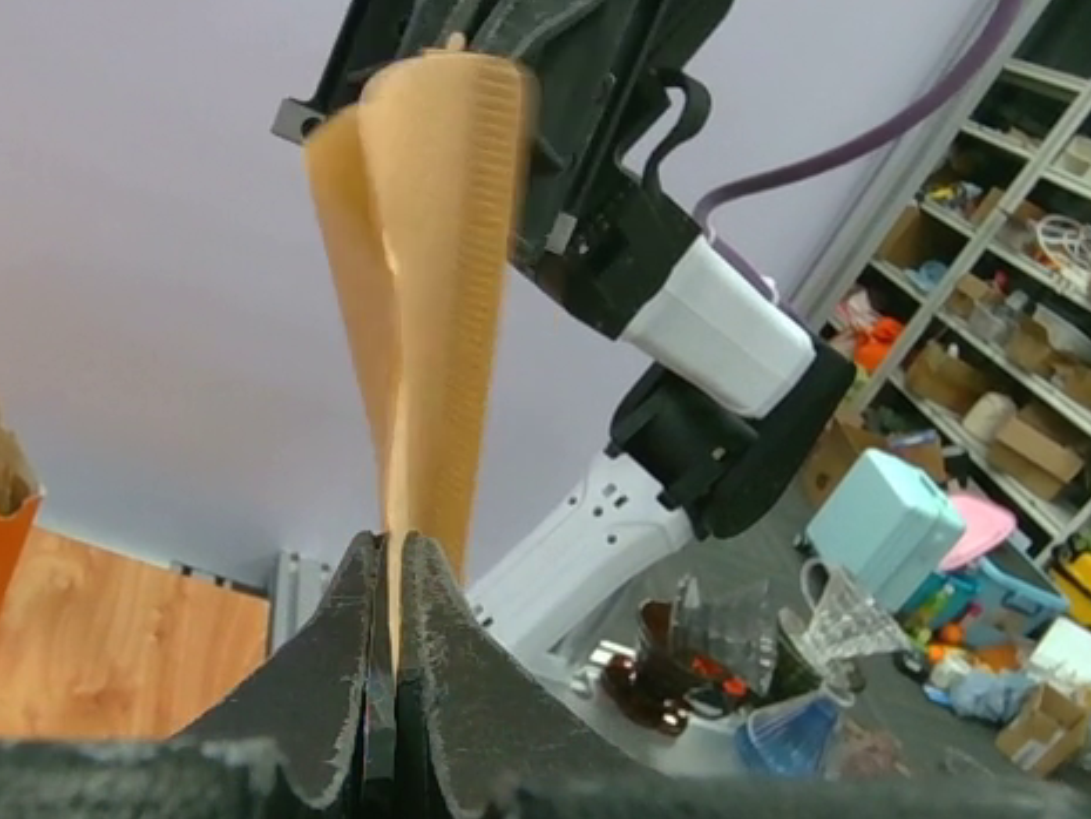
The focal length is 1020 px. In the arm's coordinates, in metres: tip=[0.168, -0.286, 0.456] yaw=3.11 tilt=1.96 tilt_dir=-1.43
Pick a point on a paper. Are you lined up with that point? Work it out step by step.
Paper: at (416, 156)
Where the gripper would land if lowered vertically: (393, 552)
Gap right in the picture ≈ -0.018 m (as if seen from straight overhead; perspective puts the point's pixel right of the landing spot)
Gap up in the picture ≈ 0.023 m
Picture right, in the arm's axes = (cos(yaw), sin(yaw)) = (cos(3.11), sin(3.11)) = (-1.000, 0.032)
Picture up, in the arm's axes = (-sin(yaw), cos(yaw)) = (-0.032, -1.000)
Move = gap right * picture right + gap up * picture up = -0.018 * (-1.000, 0.032) + 0.023 * (-0.032, -1.000) = (0.017, -0.024) m
Target = tip + move = (0.168, -0.286) + (0.017, -0.024) = (0.185, -0.310) m
Distance to move = sqrt(0.017^2 + (-0.024)^2) = 0.029 m
Lined up (within 0.02 m)? 0.029 >= 0.02, so no
